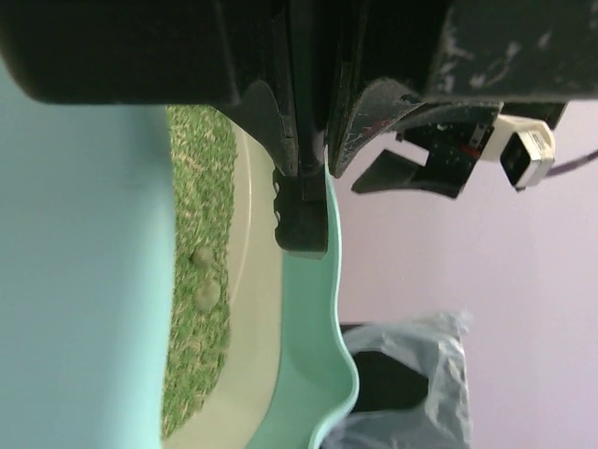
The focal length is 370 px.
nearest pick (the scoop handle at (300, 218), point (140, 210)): point (140, 210)
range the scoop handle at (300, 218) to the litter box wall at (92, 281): 0.103 meters
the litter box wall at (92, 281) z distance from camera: 0.100 meters
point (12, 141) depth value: 0.106 meters
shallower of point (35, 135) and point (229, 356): point (35, 135)
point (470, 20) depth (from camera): 0.029 meters
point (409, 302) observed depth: 0.777 meters
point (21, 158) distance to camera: 0.105 meters
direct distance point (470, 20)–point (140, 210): 0.097 meters
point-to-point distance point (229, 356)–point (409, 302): 0.494 meters
